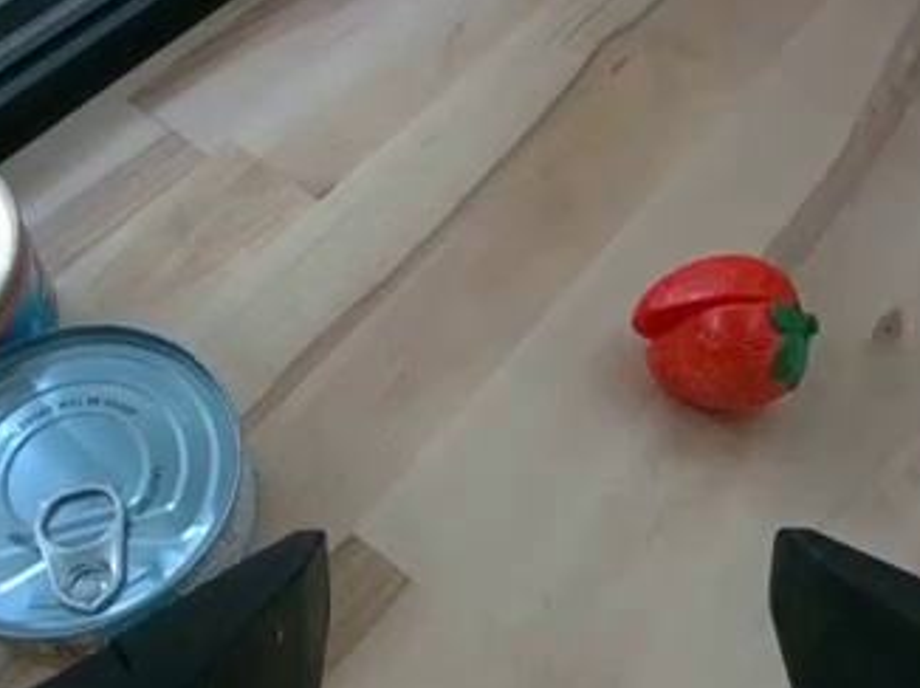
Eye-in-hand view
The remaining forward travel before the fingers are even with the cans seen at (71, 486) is 4.3 in.
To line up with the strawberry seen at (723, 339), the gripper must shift right.
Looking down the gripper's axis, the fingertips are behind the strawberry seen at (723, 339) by 5.8 in.
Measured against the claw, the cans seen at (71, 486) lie left.
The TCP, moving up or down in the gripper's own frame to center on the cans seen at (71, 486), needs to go 1.6 in down.
